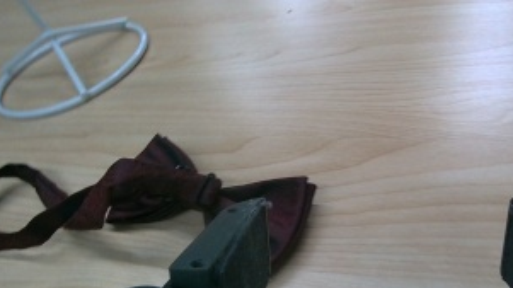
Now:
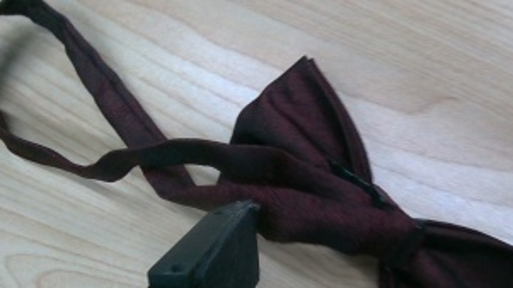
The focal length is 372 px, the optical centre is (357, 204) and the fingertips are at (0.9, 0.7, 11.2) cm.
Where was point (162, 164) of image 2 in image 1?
[71, 214]
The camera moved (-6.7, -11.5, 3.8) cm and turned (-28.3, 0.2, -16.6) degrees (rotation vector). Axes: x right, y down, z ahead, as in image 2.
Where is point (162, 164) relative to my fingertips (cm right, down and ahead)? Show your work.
Same point in image 1: (71, 214)
Lens distortion: small
Corrected for the turn = (71, 214) rotated by (28.3, -0.2, 16.6) degrees = (56, -87)
Shift in y = -87 − 164 = -251 px
Pixels from centre = -87 − 204 = -291 px
Depth = (focal length × move down − pixels from centre × move ahead) / shift = (372 × (-11.5) − (-291) × 3.8) / (-251) = (-4278 − (-1105.8)) / (-251) = -3172.2 / (-251) = 12.6 cm
Right of the camera = (x − centre x) × depth / focal length = (162 − 357) × 12.6 / 372 = -6.6 cm
Down from the camera = (y − centre y) × depth / focal length = (164 − 204) × 12.6 / 372 = -1.4 cm
Offset = (right, down, depth) − fingertips = (-6.6, -1.4, 12.6) − (0.9, 0.7, 11.2) = (-7.5, -2.1, 1.4) cm
Would closing now pinch that exact spot? no
